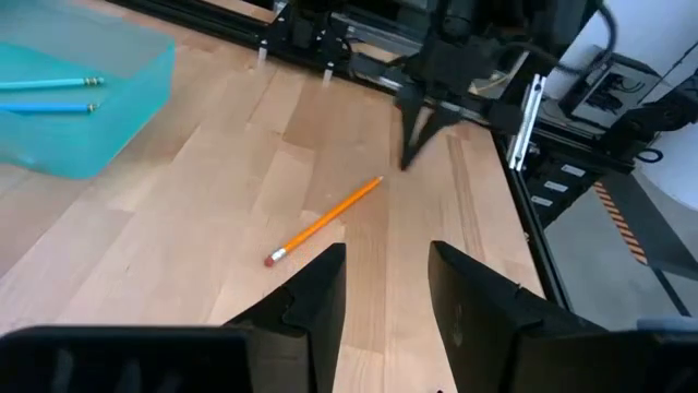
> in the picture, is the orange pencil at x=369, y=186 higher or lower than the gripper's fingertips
The orange pencil at x=369, y=186 is higher in the picture.
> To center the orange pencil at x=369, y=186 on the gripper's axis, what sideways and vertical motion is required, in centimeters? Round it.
Shift 1 cm to the right and 7 cm down.
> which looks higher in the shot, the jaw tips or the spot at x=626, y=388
In the shot, the jaw tips appear higher than the spot at x=626, y=388.
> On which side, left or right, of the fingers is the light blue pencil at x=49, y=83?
Confirmed: left.
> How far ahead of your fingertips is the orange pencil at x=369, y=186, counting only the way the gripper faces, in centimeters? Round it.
I'd say 30 cm.
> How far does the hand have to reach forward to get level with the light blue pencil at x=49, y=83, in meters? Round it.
Approximately 0.29 m.
